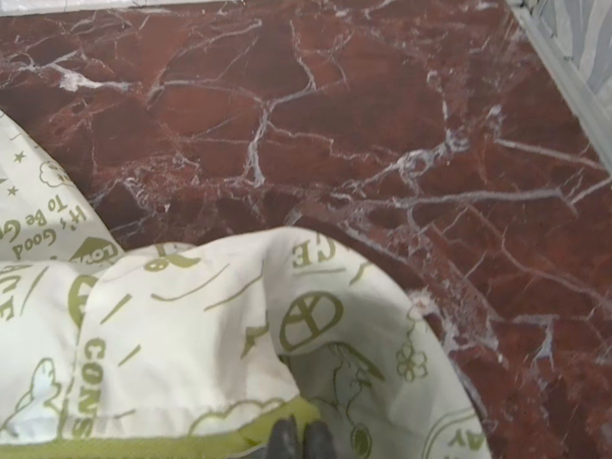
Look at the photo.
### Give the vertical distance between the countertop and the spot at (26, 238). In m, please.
It's 0.028 meters up.

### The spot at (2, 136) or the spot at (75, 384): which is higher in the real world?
It's the spot at (75, 384).

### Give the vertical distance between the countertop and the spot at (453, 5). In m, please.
Its height is 0.000 meters.

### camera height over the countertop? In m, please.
It's 0.273 meters up.

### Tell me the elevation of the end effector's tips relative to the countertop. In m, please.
The drop is 0.167 meters.

